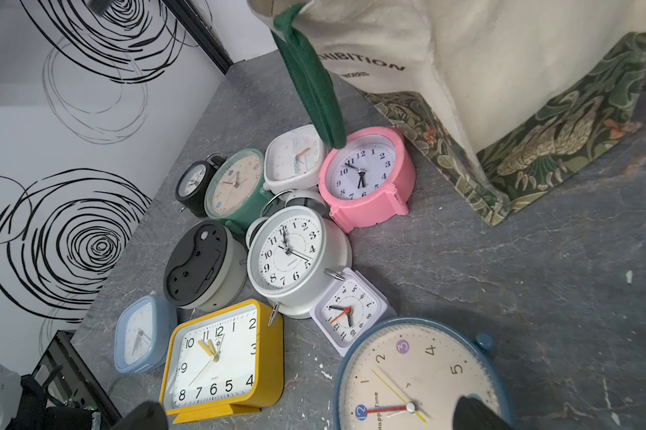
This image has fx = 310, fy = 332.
Input: Suppose the image is cut in two down the middle and only the left piece is saved. Is the blue-rimmed alarm clock at pixel 148,321 in the saved piece?
Output: Yes
Input: To make 'the blue-rimmed alarm clock at pixel 148,321 is ___ the camera than the blue-rimmed round clock at pixel 411,363' false, which would you put in the blank, farther from or closer to?
Output: Closer to
Input: To set a block down between the blue-rimmed alarm clock at pixel 148,321 and the blue-rimmed round clock at pixel 411,363 in the image, which side of the blue-rimmed alarm clock at pixel 148,321 should it go on, right or left?
Output: Right
Input: Sorting items by how far they are from the camera, farthest first, does the blue-rimmed alarm clock at pixel 148,321 come after the blue-rimmed round clock at pixel 411,363?
Output: No
